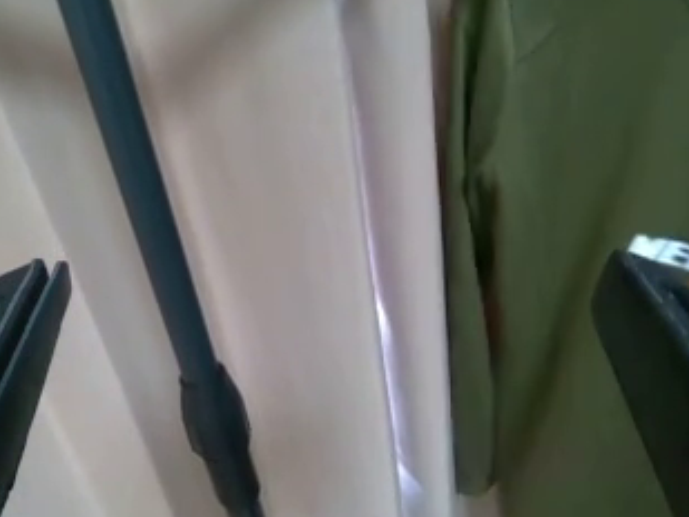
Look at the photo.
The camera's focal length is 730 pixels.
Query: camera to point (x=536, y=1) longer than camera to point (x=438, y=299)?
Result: nope
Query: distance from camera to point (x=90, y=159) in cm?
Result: 43.0 cm
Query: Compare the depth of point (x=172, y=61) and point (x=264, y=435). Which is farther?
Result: point (x=264, y=435)
